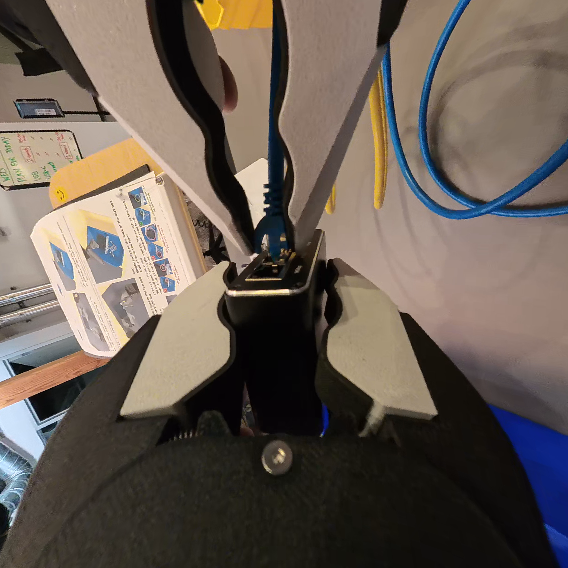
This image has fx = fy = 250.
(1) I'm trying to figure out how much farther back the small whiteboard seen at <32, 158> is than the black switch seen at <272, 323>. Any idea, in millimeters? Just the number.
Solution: 1021
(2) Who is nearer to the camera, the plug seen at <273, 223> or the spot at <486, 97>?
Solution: plug seen at <273, 223>
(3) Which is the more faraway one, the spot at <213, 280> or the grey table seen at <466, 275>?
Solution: grey table seen at <466, 275>
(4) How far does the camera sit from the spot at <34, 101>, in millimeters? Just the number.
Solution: 2247
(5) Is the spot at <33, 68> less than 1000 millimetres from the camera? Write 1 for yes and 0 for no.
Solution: 0
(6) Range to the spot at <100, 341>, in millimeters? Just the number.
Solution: 493
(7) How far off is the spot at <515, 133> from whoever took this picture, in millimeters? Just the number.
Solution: 188
